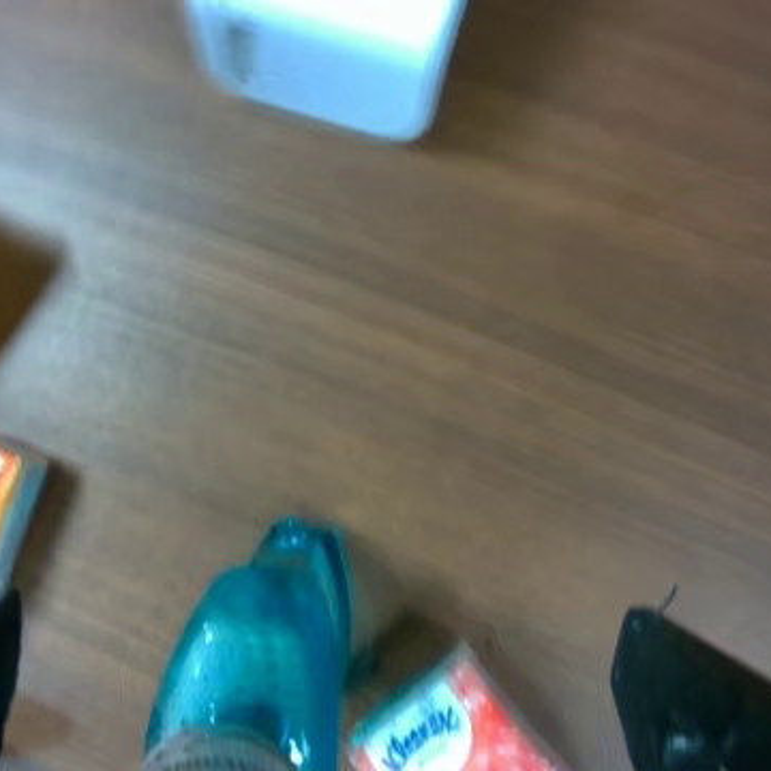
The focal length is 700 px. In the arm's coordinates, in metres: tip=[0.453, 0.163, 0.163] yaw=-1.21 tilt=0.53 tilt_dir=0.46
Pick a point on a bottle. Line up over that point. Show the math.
Bottle: at (268, 656)
Going straight down, the gripper lands at: (342, 518)
Error right in the picture ≈ -0.012 m
Error up in the picture ≈ -0.014 m
Picture right, in the arm's axes = (cos(yaw), sin(yaw)) = (cos(-1.21), sin(-1.21)) = (0.353, -0.936)
Picture up, in the arm's axes = (-sin(yaw), cos(yaw)) = (0.936, 0.353)
Move = error right * picture right + error up * picture up = -0.012 * (0.353, -0.936) + (-0.014) * (0.936, 0.353) = (-0.017, 0.006) m
Goal = tip + move = (0.453, 0.163) + (-0.017, 0.006) = (0.436, 0.169) m
Length of the move = sqrt((-0.017)^2 + 0.006^2) = 0.018 m
Already lined up (within 0.02 m)? 0.018 < 0.02, so yes
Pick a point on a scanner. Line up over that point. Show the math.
Scanner: at (326, 52)
Going straight down, the gripper lands at: (342, 518)
Error right in the picture ≈ -0.005 m
Error up in the picture ≈ 0.158 m
Picture right, in the arm's axes = (cos(yaw), sin(yaw)) = (cos(-1.21), sin(-1.21)) = (0.353, -0.936)
Picture up, in the arm's axes = (-sin(yaw), cos(yaw)) = (0.936, 0.353)
Move = error right * picture right + error up * picture up = -0.005 * (0.353, -0.936) + 0.158 * (0.936, 0.353) = (0.146, 0.060) m
Goal = tip + move = (0.453, 0.163) + (0.146, 0.060) = (0.599, 0.223) m
Length of the move = sqrt(0.146^2 + 0.060^2) = 0.158 m
Already lined up (within 0.02 m)? 0.158 >= 0.02, so no
